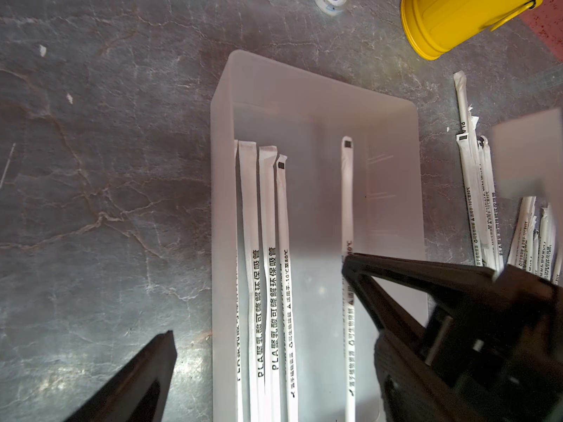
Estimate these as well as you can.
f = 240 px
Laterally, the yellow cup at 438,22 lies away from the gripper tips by 0.196 m to the right.
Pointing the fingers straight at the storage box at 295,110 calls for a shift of 0.021 m to the right and 0.065 m up.
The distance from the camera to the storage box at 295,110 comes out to 0.219 m.
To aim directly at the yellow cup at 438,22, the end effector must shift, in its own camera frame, up.
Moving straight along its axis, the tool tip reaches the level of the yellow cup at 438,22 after 0.279 m.
